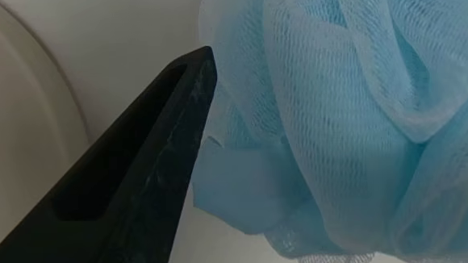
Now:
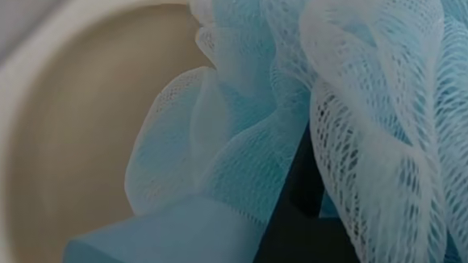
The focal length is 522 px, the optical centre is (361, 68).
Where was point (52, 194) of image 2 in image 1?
out of view
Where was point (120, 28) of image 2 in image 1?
out of view
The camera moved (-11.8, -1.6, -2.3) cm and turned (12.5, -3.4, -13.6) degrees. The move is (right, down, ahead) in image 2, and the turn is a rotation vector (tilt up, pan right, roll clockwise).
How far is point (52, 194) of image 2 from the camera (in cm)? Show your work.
Same point in image 1: out of view, so can't triangulate
Estimated depth ≈ 31.6 cm
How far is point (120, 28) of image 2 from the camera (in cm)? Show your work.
Same point in image 1: out of view, so can't triangulate
Estimated depth ≈ 30.6 cm
